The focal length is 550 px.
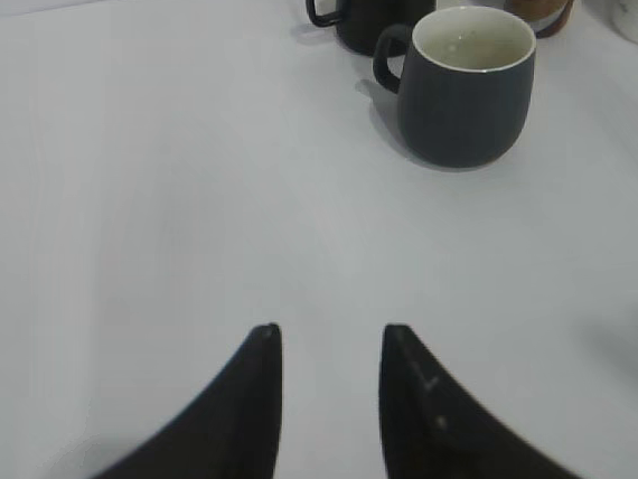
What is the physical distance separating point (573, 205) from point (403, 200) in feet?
0.359

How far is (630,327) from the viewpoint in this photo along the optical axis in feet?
1.006

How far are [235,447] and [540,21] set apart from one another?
49.4 cm

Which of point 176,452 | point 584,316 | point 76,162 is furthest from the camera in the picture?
point 76,162

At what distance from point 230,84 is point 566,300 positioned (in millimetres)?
311

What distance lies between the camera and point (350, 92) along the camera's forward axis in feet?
1.478

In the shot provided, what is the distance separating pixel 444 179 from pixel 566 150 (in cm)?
9.3

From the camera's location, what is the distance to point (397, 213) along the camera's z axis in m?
0.365

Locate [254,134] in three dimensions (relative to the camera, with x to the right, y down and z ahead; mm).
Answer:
(-50, -81, 423)

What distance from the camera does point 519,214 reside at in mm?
360

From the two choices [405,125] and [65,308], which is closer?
[65,308]

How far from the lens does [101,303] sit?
0.333 metres

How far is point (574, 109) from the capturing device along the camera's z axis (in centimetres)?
42.3

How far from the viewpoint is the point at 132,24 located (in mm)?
534

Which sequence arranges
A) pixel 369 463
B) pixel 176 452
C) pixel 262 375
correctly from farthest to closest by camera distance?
pixel 369 463 → pixel 262 375 → pixel 176 452

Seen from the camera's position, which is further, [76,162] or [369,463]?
[76,162]

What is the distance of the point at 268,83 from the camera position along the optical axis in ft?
1.524

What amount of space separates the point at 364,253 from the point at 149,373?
0.143 metres

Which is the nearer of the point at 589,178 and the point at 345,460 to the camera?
the point at 345,460

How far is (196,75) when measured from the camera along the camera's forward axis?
47.6 centimetres

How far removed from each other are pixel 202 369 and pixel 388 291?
115 mm

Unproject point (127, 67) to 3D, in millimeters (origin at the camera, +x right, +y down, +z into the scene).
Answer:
(-171, -154, 488)

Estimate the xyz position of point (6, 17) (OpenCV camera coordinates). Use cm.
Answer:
(-31.9, -22.6, 55.5)
